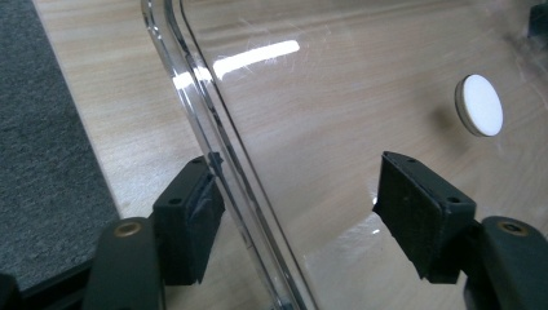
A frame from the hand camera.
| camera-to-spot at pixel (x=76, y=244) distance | 605 millimeters. |
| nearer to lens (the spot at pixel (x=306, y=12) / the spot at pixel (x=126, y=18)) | The spot at pixel (x=126, y=18). |
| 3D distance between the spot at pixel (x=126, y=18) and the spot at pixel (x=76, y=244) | 661 millimeters. |
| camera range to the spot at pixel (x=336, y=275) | 109 millimeters. |
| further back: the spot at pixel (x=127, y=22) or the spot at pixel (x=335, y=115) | The spot at pixel (x=335, y=115). |
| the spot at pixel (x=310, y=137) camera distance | 128 millimeters. |
